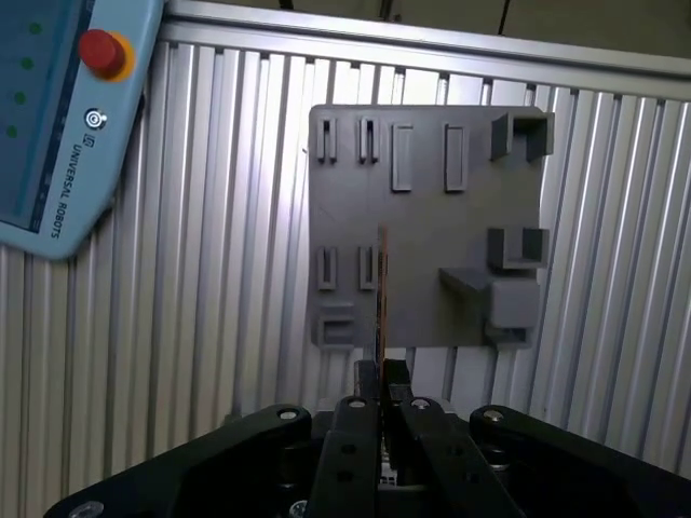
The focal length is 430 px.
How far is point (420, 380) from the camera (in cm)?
40.3
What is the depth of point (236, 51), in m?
0.369
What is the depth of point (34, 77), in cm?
33.6
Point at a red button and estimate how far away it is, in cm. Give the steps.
Location: (102, 53)
Opposite edges: (87, 66), (114, 39)
Size in pixels = √((114 − 87)² + (66 − 39)²) = 38 px
Actual size ≈ 2.9 cm
Distance from the camera = focal length × actual size ÷ size in pixels = 430 × 2.9 ÷ 38 = 32.8 cm
